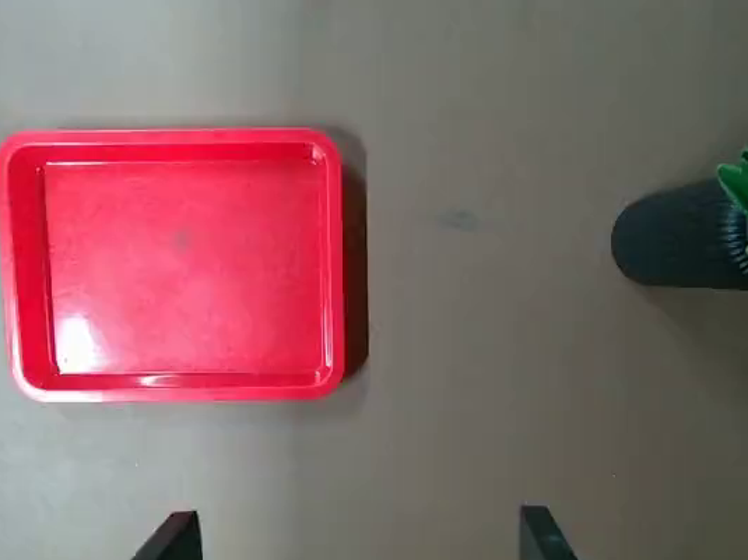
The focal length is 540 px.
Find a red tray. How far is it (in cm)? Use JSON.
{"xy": [174, 257], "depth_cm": 55.4}
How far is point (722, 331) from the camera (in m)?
0.58
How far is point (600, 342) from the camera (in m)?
0.57
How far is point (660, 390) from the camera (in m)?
0.58
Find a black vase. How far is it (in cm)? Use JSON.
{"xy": [687, 236], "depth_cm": 42.5}
